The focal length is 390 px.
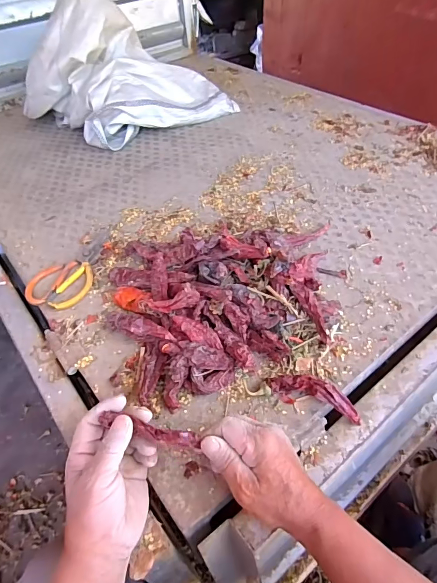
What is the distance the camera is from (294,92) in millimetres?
1095

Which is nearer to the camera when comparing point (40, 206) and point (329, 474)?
point (329, 474)

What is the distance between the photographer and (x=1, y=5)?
103.4 cm

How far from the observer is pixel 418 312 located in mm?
548

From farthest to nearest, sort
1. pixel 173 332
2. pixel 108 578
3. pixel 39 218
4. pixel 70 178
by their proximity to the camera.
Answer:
pixel 70 178, pixel 39 218, pixel 173 332, pixel 108 578

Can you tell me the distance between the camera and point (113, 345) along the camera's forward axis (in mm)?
520

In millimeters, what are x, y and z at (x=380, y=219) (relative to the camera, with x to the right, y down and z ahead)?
(290, -129, 690)

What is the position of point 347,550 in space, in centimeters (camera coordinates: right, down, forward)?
(10.8, 21.8, 32.5)

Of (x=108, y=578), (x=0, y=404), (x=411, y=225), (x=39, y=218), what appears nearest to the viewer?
(x=108, y=578)

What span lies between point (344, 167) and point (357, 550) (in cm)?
70.0

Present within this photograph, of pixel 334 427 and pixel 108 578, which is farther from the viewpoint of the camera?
pixel 334 427

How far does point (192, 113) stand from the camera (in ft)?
3.158

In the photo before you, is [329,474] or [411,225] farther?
[411,225]

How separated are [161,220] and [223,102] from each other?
477 millimetres

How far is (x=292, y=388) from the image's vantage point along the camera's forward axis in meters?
0.459

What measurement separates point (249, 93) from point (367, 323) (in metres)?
0.851

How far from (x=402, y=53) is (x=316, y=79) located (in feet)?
1.365

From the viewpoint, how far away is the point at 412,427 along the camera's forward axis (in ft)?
2.125

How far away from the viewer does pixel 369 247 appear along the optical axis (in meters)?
0.639

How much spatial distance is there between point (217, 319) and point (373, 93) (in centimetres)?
145.2

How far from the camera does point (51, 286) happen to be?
596 millimetres

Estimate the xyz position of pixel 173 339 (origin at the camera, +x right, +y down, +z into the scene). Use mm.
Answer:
(-57, 61, 490)

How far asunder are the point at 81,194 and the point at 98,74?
340 mm
